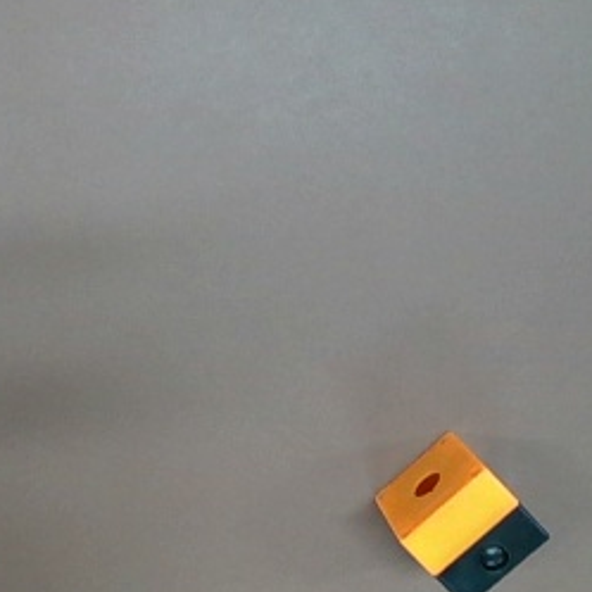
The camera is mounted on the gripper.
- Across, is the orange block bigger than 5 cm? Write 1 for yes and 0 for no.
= 1
